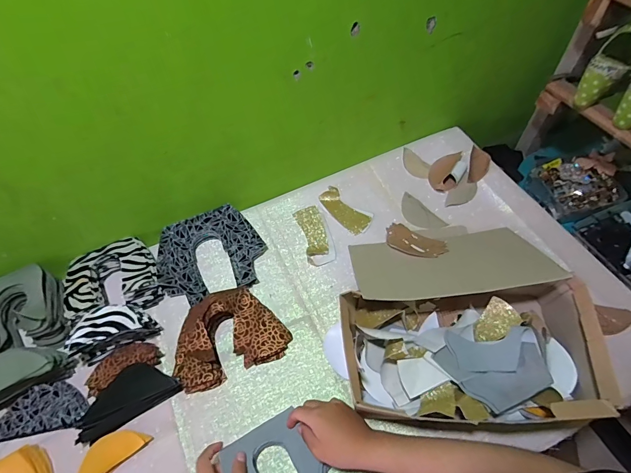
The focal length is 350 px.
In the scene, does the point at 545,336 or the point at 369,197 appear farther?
the point at 369,197

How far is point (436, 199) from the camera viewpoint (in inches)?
29.51

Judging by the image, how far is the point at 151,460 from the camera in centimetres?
52.1

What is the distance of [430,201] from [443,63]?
10.87 inches

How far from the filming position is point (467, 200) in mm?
735

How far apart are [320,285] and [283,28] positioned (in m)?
0.428

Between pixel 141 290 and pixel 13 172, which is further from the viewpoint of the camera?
pixel 141 290

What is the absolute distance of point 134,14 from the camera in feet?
1.413

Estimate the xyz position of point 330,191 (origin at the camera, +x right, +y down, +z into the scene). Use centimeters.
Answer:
(3.2, -9.8, 75.9)

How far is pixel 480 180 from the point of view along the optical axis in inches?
29.71

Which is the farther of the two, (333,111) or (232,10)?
(333,111)

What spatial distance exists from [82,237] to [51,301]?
122 mm

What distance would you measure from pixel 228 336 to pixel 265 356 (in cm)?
8.6

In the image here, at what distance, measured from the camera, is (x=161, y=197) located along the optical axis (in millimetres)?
675

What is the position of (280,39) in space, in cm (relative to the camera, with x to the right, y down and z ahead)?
(-5.3, -29.6, 53.0)

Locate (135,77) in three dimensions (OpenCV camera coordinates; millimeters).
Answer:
(-247, -219, 484)

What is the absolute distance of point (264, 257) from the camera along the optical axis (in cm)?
70.2

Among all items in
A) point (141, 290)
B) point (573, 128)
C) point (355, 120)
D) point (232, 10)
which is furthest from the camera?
point (573, 128)

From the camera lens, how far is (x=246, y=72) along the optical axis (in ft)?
1.763

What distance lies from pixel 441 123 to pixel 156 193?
0.659m

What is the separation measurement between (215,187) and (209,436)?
1.438 feet

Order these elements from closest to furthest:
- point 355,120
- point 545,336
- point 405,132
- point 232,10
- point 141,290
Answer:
point 232,10 < point 545,336 < point 141,290 < point 355,120 < point 405,132

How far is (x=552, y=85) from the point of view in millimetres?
760
